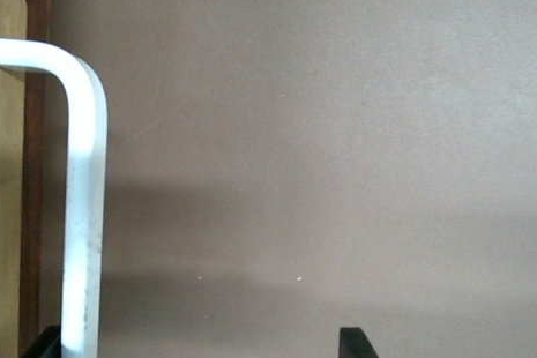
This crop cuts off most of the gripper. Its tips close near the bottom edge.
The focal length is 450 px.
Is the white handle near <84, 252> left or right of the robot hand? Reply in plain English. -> I'd say left.
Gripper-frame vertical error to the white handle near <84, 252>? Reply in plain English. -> You need 0.046m up.
